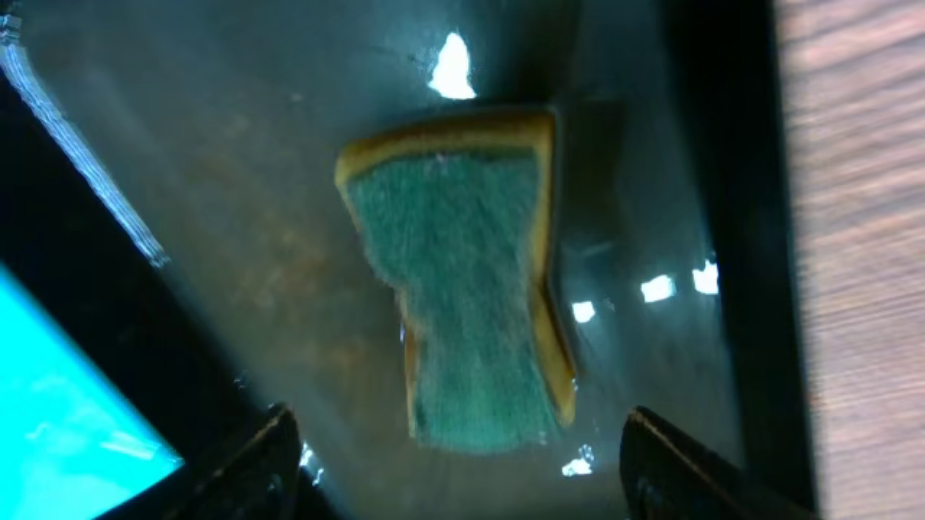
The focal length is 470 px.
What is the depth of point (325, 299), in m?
0.155
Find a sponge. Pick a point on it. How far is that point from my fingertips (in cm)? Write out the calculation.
Where the fingertips would meet: at (457, 430), depth ~ 9.5 cm
Sponge: at (470, 289), depth ~ 11.9 cm
Ahead = object depth - fingertip depth = 11.9 - 9.5 = 2.4 cm
Right of the fingertips ~ 0.3 cm
Down from the fingertips ~ -2.7 cm
Straight-line distance = sqrt(ahead**2 + right**2 + down**2) = sqrt(2.4**2 + 0.3**2 + (-2.7)**2) = 3.6 cm
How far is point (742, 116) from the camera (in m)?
0.119
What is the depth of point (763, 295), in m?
0.141
